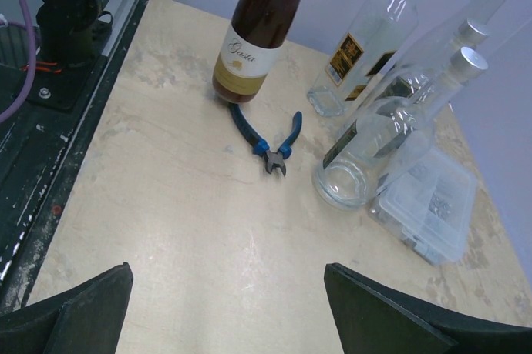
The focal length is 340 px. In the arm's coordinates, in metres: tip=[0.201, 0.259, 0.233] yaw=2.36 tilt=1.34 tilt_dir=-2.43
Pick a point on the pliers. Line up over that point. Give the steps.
Pliers: pixel (274, 158)
Spot straight below the gripper: (156, 348)
Gap right in the picture ≈ 0.136 m
Gap up in the picture ≈ 0.252 m
Picture right, in the arm's axes = (cos(yaw), sin(yaw)) = (cos(2.36), sin(2.36)) = (-0.710, 0.704)
Picture up, in the arm's axes = (-sin(yaw), cos(yaw)) = (-0.704, -0.710)
Move = gap right · picture right + gap up · picture up = 0.136 · (-0.710, 0.704) + 0.252 · (-0.704, -0.710) = (-0.274, -0.083) m
New position = tip + move = (0.201, 0.259) + (-0.274, -0.083) = (-0.073, 0.176) m
Length of the move = √((-0.274)² + (-0.083)²) = 0.286 m
Lined up to begin with (within 0.02 m)? 0.286 ≥ 0.02, so no
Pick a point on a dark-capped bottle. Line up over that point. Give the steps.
Dark-capped bottle: pixel (262, 18)
Spot straight below the gripper: (156, 348)
Gap right in the picture ≈ 0.062 m
Gap up in the picture ≈ 0.334 m
Picture right, in the arm's axes = (cos(yaw), sin(yaw)) = (cos(2.36), sin(2.36)) = (-0.710, 0.704)
Picture up, in the arm's axes = (-sin(yaw), cos(yaw)) = (-0.704, -0.710)
Move = gap right · picture right + gap up · picture up = 0.062 · (-0.710, 0.704) + 0.334 · (-0.704, -0.710) = (-0.279, -0.193) m
New position = tip + move = (0.201, 0.259) + (-0.279, -0.193) = (-0.078, 0.066) m
Length of the move = √((-0.279)² + (-0.193)²) = 0.339 m
Lined up to begin with (within 0.02 m)? 0.339 ≥ 0.02, so no
